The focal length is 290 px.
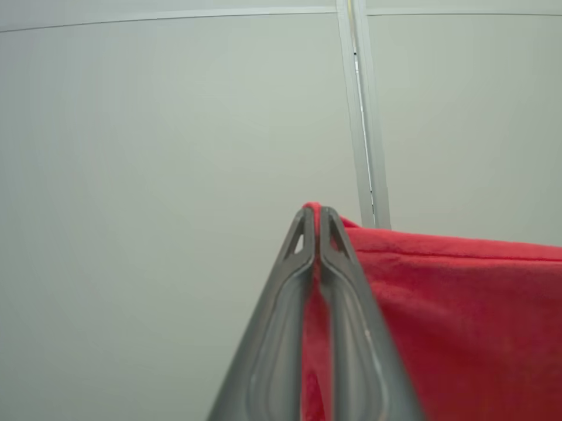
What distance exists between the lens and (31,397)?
25.69 inches

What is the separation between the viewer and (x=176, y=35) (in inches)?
26.39

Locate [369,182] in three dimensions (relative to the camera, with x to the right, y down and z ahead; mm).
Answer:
(216, -68, 683)

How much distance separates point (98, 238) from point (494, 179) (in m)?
0.975

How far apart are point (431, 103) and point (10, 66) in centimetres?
100.4

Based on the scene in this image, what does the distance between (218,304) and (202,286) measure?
55 mm

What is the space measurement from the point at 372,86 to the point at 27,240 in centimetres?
87.1

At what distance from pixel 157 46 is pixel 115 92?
5.65 inches

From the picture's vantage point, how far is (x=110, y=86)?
66.4 centimetres

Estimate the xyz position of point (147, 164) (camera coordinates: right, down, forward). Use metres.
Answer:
(-0.302, -0.106, 0.668)

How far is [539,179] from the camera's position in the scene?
0.696 m

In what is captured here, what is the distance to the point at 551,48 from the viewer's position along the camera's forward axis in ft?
2.312

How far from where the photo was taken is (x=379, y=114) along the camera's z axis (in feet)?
2.253

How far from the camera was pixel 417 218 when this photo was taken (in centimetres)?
68.6

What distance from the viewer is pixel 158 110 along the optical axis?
670 mm

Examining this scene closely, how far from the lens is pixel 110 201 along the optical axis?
0.664 metres

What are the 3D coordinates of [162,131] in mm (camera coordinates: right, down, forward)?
(-270, -181, 669)

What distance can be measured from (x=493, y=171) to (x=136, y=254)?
902 mm
